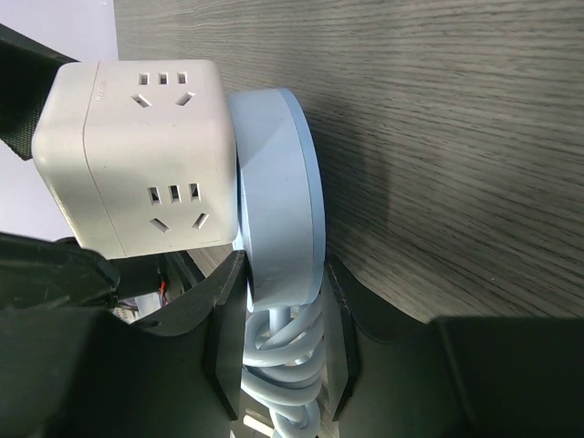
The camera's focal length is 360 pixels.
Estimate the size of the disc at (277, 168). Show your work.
Physical size: about 8.6 cm
Opposite edges: (270, 90), (291, 306)
Size in the image = sqrt((291 - 270)^2 + (306 - 90)^2) = 217 px
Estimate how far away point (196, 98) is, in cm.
12.2
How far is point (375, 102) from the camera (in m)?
0.142
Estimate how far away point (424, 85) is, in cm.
12.3
